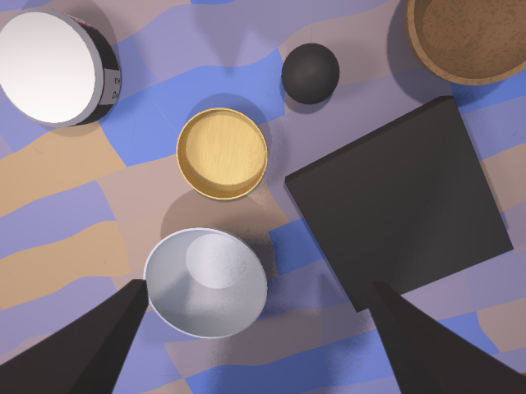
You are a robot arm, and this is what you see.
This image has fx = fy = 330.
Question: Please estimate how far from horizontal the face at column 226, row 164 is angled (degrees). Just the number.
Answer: 0

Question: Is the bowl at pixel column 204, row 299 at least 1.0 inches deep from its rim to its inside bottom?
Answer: yep

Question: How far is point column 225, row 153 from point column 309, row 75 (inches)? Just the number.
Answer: 3.9

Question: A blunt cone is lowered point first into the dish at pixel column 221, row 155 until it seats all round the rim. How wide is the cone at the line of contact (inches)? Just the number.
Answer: 2.9

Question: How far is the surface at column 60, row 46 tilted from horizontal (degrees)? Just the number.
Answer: 0

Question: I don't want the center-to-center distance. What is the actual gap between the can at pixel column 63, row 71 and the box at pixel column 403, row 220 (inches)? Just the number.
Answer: 6.2

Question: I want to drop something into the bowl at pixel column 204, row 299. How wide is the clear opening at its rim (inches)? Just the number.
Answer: 4.0

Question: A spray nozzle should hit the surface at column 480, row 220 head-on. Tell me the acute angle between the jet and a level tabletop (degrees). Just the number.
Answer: 90

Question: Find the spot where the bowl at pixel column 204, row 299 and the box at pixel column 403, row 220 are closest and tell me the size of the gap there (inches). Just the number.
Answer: 2.0

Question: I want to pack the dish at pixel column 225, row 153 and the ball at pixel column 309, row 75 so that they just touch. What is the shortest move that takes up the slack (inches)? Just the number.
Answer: 1.3

